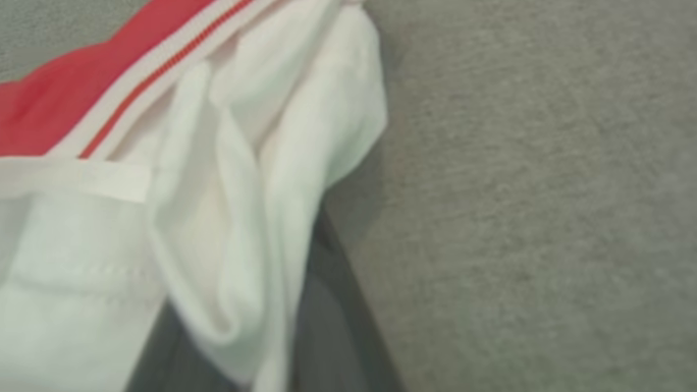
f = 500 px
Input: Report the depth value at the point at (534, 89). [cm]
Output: ~12.8cm
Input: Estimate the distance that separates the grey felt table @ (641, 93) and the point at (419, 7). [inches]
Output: ~2.4in
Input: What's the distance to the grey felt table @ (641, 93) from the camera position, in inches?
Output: ~4.9in
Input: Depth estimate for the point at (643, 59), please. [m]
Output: ~0.130m
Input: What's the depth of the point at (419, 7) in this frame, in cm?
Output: ~14.9cm
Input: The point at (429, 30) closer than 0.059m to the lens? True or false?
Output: false
